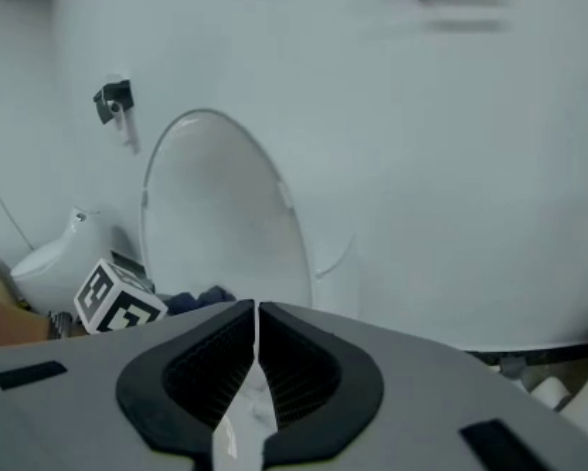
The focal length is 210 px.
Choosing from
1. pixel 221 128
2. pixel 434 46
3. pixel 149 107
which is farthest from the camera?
pixel 149 107

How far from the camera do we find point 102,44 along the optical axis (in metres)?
0.477

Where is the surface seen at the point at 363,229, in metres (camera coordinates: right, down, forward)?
(0.171, -0.013, 0.526)

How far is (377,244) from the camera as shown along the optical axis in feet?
1.754

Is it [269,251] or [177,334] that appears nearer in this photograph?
[177,334]

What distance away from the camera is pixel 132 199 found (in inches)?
35.57

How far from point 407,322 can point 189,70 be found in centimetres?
100.1

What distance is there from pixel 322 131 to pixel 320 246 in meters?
0.292

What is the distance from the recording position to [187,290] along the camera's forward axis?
0.392m

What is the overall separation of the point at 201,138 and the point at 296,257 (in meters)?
0.200

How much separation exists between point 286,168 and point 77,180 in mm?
1634

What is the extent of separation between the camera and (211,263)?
0.338 meters

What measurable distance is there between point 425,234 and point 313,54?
0.471 m

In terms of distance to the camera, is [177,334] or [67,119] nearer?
[177,334]

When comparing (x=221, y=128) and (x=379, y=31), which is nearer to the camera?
(x=221, y=128)

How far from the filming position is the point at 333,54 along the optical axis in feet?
1.132

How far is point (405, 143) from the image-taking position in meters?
0.394

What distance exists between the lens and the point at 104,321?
160 mm

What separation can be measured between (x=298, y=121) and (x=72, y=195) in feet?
5.579

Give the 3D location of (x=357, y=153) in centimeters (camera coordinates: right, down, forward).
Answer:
(14.3, -17.2, 44.0)

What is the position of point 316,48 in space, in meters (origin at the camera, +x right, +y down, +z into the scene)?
(0.062, -0.382, 0.347)

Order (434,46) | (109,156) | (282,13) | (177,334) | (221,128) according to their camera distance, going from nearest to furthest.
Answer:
(177,334) < (221,128) < (434,46) < (282,13) < (109,156)

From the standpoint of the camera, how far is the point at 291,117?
44.6 cm
